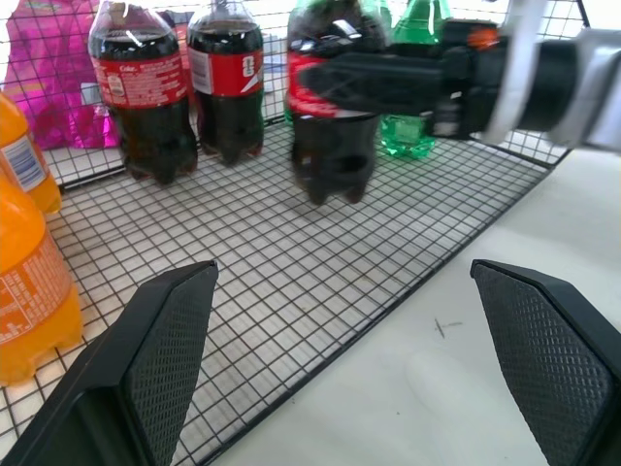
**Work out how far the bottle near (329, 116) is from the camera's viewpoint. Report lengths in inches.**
Its depth is about 8 inches.

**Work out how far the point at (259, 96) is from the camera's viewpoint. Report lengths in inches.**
Its depth is about 13 inches.

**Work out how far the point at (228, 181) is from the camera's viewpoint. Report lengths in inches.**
Its depth is about 13 inches.

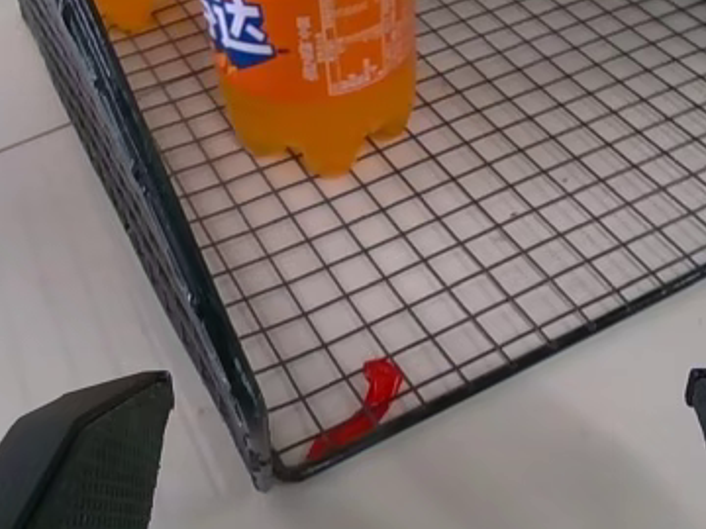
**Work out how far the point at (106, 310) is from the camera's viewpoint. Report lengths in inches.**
Its depth is about 9 inches.

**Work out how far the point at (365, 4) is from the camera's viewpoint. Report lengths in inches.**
Its depth is about 8 inches.

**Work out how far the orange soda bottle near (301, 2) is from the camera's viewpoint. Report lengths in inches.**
Its depth is about 8 inches.

